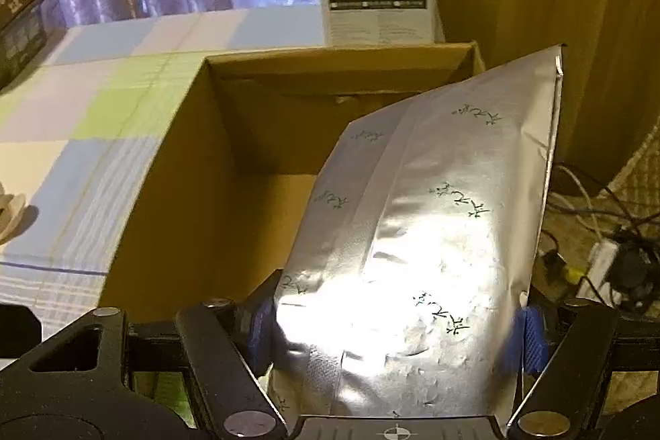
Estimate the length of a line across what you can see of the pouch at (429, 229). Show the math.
Real size ≈ 5.9 cm
Edges: (308, 207), (534, 249)
Apparent size = √((534 − 308)² + (249 − 207)²) = 230 px
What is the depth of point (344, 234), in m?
0.122
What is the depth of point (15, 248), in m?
0.380
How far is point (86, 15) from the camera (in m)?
1.464
